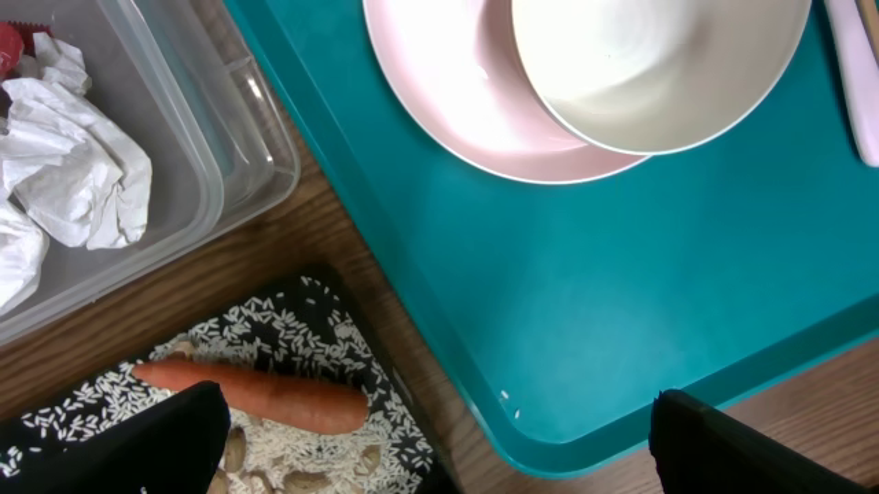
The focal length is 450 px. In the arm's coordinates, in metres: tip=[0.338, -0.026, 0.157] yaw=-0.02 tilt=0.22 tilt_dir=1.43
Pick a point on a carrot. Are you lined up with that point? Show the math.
Carrot: pixel (324, 409)
Where the gripper would land: (431, 240)
Offset right in the picture ~ -0.058 m
Offset up in the picture ~ -0.089 m
Picture right, in the arm's axes = (cos(yaw), sin(yaw)) = (cos(-0.02), sin(-0.02)) = (1.000, -0.020)
Picture up, in the arm's axes = (-sin(yaw), cos(yaw)) = (0.020, 1.000)
Move = offset right * picture right + offset up * picture up = -0.058 * (1.000, -0.020) + (-0.089) * (0.020, 1.000) = (-0.060, -0.088) m
New position = tip + move = (0.338, -0.026) + (-0.060, -0.088) = (0.278, -0.114) m
Distance to move = sqrt((-0.060)**2 + (-0.088)**2) = 0.107 m
Lined up (within 0.02 m)? 0.107 >= 0.02, so no
